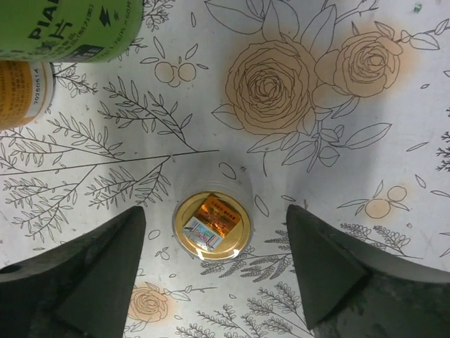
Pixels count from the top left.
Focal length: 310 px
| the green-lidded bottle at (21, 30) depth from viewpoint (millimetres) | 75 |
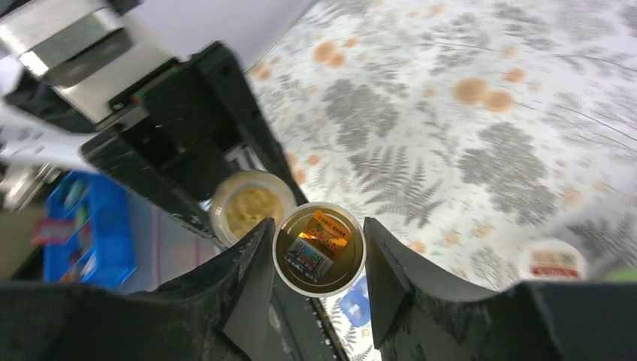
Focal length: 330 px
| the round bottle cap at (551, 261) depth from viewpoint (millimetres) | 249 |
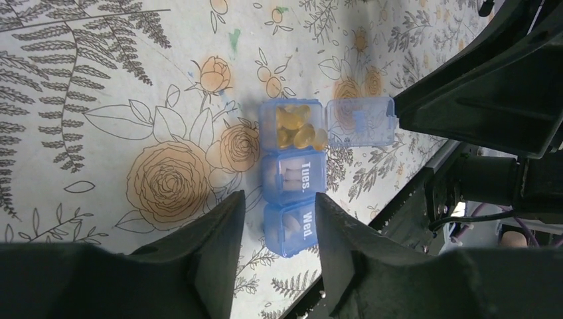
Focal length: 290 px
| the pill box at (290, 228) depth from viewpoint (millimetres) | 157 |
